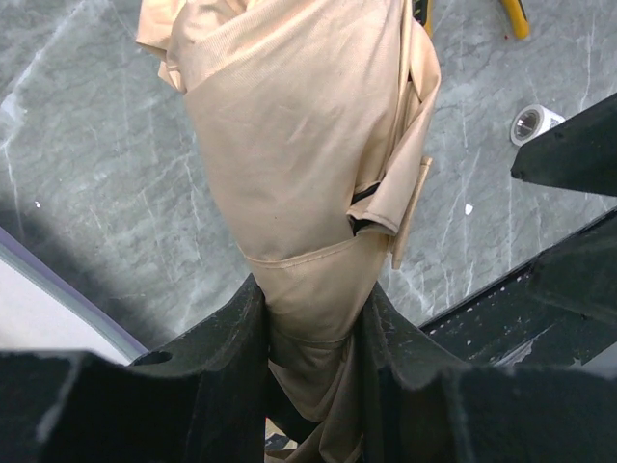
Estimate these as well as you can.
Of pixel x=515, y=109 and pixel x=383, y=122, the one in front from the camera's view is pixel x=383, y=122.
In camera coordinates, pixel x=268, y=240 has a depth of 9.4 cm.
The distance of pixel x=268, y=240 from pixel x=515, y=109 is about 36.1 cm.
From the camera's viewpoint, the closer of pixel x=311, y=227 and pixel x=518, y=292 is pixel x=311, y=227.
Straight-line distance, pixel x=518, y=292 to pixel x=383, y=122: 35.4 cm.
distance from pixel x=525, y=115 to pixel x=311, y=227 is roughly 34.8 cm
Along the camera's viewing axis, pixel x=338, y=312 is 10.8 cm out.
